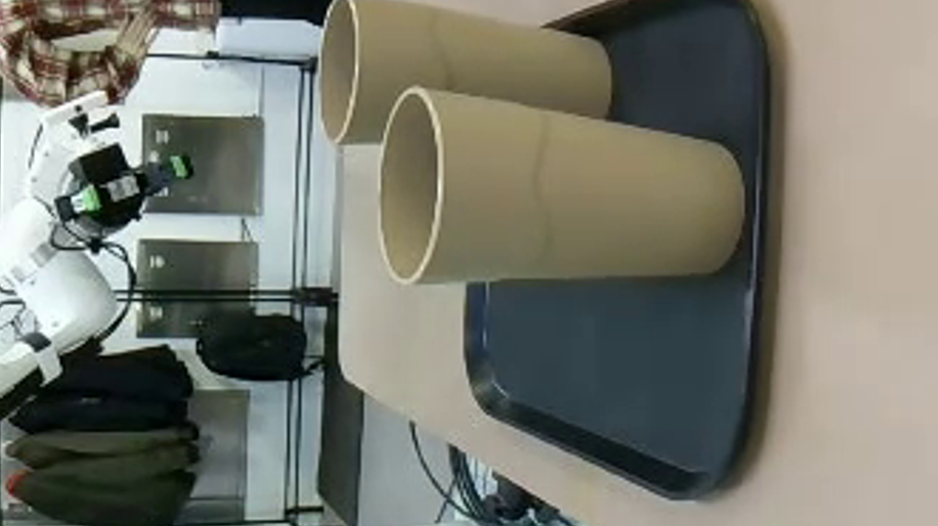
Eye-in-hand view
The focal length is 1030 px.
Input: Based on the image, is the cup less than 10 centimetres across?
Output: Yes
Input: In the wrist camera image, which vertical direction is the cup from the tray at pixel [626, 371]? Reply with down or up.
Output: up
